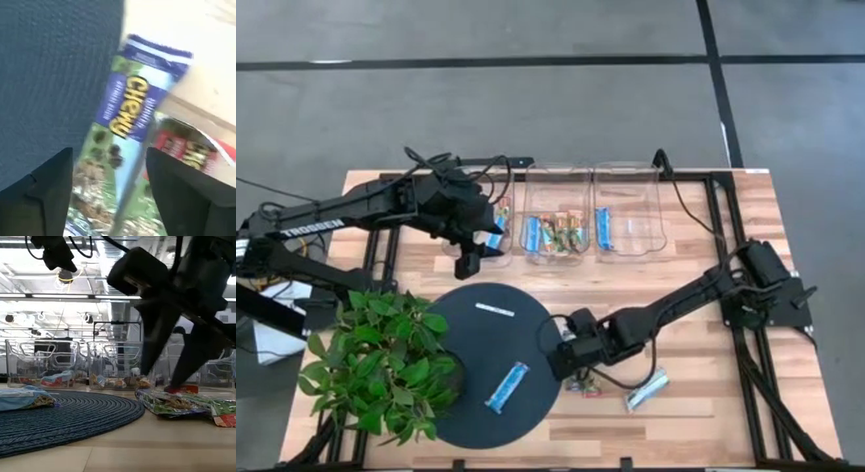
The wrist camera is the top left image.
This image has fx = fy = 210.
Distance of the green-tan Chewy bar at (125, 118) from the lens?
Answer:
12.1 cm
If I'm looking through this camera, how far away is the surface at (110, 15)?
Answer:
12.7 cm
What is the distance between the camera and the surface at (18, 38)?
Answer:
14.1 cm
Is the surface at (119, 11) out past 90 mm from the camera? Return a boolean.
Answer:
true
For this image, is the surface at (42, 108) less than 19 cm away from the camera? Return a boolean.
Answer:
true
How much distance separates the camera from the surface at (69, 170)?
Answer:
8.8 cm
